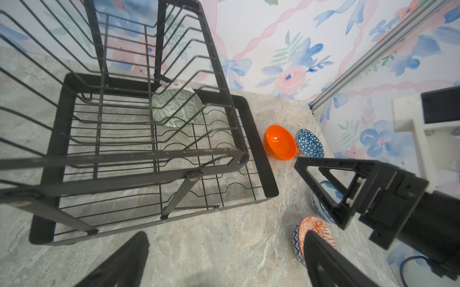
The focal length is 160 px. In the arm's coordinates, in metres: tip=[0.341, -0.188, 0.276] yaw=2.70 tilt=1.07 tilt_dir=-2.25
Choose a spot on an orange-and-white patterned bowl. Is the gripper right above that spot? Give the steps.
Orange-and-white patterned bowl: at (310, 223)
Where the gripper would land: (168, 250)
Gap right in the image ≈ 0.340 m
Gap up in the image ≈ 0.055 m
Image right, in the arm's axes = (cos(yaw), sin(yaw)) = (cos(2.70), sin(2.70)) = (-0.904, 0.427)
Image up, in the arm's axes = (-sin(yaw), cos(yaw)) = (-0.427, -0.904)
Move = gap right × image right + gap up × image up = 0.340 × (-0.904, 0.427) + 0.055 × (-0.427, -0.904) = (-0.331, 0.095) m
Target = tip + move = (0.341, -0.188) + (-0.331, 0.095) = (0.010, -0.093) m
Length of the move = √((-0.331)² + 0.095²) = 0.344 m
Lined up (within 0.02 m)? 0.344 ≥ 0.02, so no
